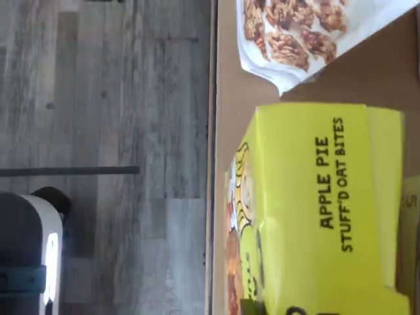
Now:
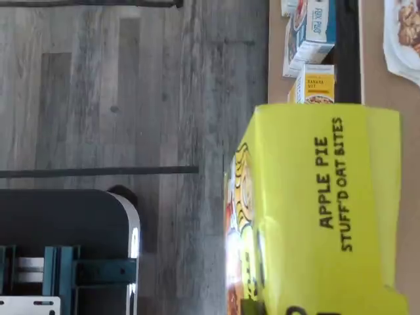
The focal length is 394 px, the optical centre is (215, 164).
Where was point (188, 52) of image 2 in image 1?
[130, 48]
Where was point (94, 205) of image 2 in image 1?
[4, 209]
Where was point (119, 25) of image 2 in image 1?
[57, 19]
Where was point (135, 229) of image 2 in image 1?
[53, 234]
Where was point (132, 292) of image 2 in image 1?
[50, 300]
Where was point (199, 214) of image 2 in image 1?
[139, 216]
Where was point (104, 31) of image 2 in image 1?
[41, 25]
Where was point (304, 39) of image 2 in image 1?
hidden
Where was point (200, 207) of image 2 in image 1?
[140, 208]
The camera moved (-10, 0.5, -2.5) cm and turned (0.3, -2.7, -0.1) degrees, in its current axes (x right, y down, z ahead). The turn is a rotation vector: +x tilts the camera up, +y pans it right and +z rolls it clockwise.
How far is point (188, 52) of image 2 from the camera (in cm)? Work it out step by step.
Same point in image 1: (130, 48)
Lens distortion: small
Corrected for the turn = (130, 48) rotated by (-0.3, 2.7, 0.1) degrees = (150, 51)
Disparity in x = 150 - 188 = -38 px
Pixels from centre = 150 - 215 = -65 px
Depth = (focal length · move right - pixels from centre · move ahead) / disparity = (394 · (-10) - (-65) · (-2.5)) / (-38) = (-3940 - 162.5) / (-38) = -4102.5 / (-38) = 108.0 cm
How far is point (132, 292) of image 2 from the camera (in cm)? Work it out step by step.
Same point in image 1: (50, 300)
Lens distortion: small
Corrected for the turn = (50, 300) rotated by (-0.3, 2.7, 0.1) degrees = (71, 300)
Disparity in x = 71 - 132 = -61 px
Pixels from centre = 71 - 215 = -144 px
Depth = (focal length · move right - pixels from centre · move ahead) / disparity = (394 · (-10) - (-144) · (-2.5)) / (-61) = (-3940 - 360) / (-61) = -4300 / (-61) = 70.5 cm
